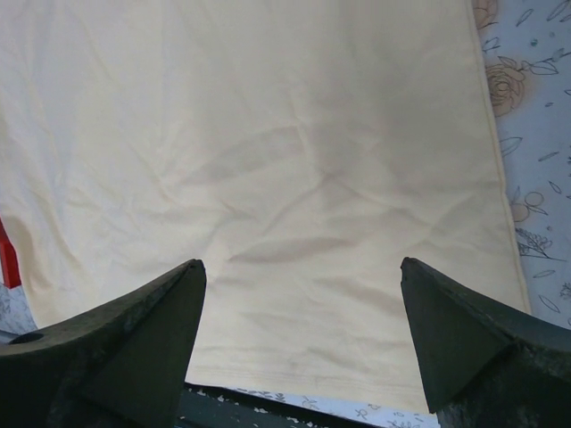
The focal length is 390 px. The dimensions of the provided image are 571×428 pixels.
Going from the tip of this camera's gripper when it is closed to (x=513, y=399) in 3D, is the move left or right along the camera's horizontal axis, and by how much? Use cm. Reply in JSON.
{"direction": "right", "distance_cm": 3.5}

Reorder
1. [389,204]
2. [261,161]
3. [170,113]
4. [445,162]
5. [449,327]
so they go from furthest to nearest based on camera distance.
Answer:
1. [170,113]
2. [261,161]
3. [389,204]
4. [445,162]
5. [449,327]

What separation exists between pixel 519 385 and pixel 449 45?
184 millimetres

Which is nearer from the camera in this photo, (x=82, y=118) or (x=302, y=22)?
(x=302, y=22)

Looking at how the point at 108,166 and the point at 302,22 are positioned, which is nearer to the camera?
the point at 302,22

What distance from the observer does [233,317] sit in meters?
0.336

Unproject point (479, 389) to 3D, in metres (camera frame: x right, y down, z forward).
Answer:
(0.042, 0.038, 0.080)

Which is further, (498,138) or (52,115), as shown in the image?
(52,115)

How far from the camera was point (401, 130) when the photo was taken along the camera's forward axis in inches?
8.74

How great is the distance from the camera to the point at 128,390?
8.7 centimetres

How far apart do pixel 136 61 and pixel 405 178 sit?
225mm

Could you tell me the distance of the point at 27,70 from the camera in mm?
372

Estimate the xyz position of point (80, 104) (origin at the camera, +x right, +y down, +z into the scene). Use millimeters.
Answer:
(-181, -97, 350)

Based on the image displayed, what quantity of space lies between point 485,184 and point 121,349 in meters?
0.196

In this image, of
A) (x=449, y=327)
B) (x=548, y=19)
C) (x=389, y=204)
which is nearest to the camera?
(x=449, y=327)

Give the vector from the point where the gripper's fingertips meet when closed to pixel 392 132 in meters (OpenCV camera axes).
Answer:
(0.056, -0.068, 0.076)

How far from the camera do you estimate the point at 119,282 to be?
1.324ft

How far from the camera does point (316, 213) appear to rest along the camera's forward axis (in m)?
0.266

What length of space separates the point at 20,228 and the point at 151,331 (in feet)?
1.471

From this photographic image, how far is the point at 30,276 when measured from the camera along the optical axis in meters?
0.464

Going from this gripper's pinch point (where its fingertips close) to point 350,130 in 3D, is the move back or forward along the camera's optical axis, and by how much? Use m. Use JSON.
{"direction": "forward", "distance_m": 0.088}

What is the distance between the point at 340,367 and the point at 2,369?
0.273 m

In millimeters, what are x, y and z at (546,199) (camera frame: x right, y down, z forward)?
(138, -8, 195)

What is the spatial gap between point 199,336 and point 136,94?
8.71 inches

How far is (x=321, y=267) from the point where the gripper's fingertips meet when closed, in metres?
0.130

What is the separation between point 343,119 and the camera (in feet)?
0.779

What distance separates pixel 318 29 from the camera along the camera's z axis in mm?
230
